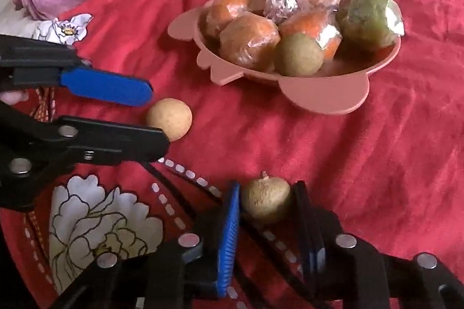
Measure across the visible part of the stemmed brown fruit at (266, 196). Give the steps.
Real span ≈ 2.2 cm
Opposite edges: (266, 173), (266, 224)
Span in the image = 224 − 173 = 51 px
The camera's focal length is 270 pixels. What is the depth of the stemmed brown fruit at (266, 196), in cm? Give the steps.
Distance = focal length × real span / span in the image = 270 × 2.2 / 51 = 11.6 cm
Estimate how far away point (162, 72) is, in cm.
18.5
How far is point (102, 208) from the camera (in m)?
0.127
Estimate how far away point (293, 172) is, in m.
0.131
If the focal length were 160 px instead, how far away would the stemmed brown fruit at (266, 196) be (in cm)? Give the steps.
Distance = focal length × real span / span in the image = 160 × 2.2 / 51 = 6.9 cm
